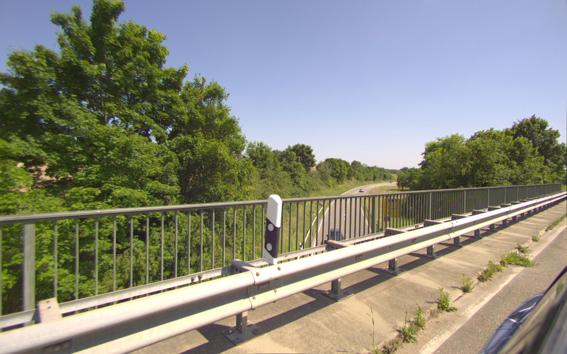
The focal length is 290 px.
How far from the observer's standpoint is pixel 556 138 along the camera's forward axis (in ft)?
109

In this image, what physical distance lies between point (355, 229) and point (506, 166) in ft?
71.5

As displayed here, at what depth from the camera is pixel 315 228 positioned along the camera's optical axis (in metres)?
42.2

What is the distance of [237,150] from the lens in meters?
17.0

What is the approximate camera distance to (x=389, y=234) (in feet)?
128

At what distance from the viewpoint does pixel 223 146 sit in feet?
52.2

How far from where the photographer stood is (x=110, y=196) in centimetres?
1040

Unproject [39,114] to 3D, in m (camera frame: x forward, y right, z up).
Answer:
(10.67, -8.74, 2.09)

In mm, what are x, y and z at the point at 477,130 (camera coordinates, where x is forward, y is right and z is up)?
(30581, 20607, 4308)

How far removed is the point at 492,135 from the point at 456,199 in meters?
24.4

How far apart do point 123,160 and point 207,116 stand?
735cm

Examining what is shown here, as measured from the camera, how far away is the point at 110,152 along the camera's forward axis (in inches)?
413

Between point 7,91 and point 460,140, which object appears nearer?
point 7,91

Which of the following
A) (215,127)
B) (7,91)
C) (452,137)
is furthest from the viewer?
(452,137)

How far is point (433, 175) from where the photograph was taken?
2760 cm

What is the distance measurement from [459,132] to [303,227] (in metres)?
22.6

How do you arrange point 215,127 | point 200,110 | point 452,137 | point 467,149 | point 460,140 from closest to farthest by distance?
point 215,127
point 200,110
point 467,149
point 460,140
point 452,137

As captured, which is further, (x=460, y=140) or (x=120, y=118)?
(x=460, y=140)

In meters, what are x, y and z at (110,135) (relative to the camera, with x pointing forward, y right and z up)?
(12.71, -7.36, 1.58)

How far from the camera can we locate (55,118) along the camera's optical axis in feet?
36.9

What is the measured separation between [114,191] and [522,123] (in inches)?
1729

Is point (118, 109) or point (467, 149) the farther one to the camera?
point (467, 149)

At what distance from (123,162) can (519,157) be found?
109 ft
